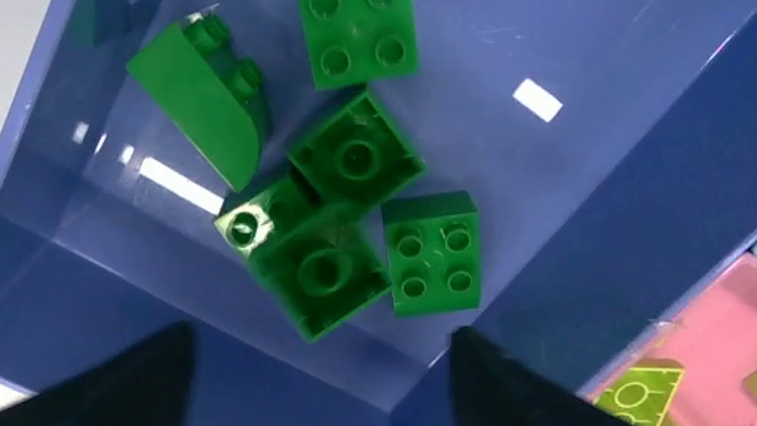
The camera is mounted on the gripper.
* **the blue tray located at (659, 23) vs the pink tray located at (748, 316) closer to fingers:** the blue tray
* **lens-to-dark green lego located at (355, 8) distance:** 0.16 m
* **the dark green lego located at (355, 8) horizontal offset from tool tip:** 0.01 m to the right
